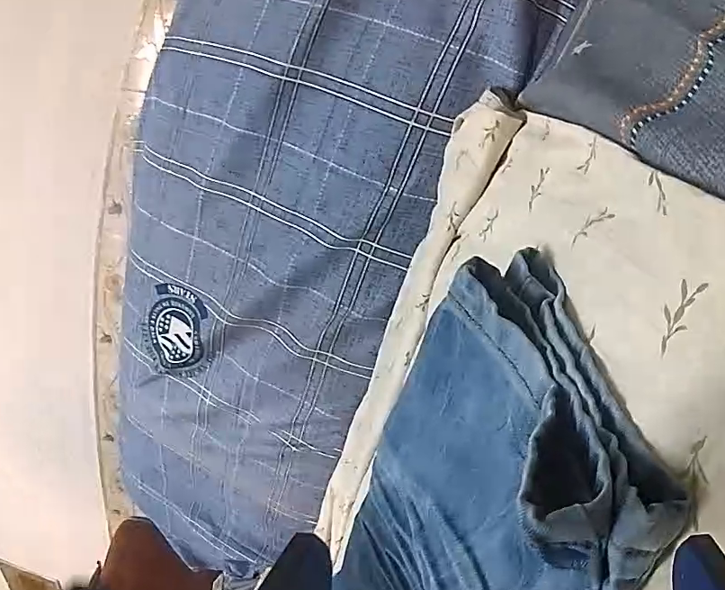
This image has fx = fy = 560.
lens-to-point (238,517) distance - 34.5 inches
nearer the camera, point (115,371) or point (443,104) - point (443,104)
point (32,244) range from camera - 41.3 inches
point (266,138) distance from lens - 24.0 inches
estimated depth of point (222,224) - 26.7 inches
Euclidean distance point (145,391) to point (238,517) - 10.4 inches
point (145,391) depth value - 34.0 inches
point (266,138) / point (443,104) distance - 8.2 inches
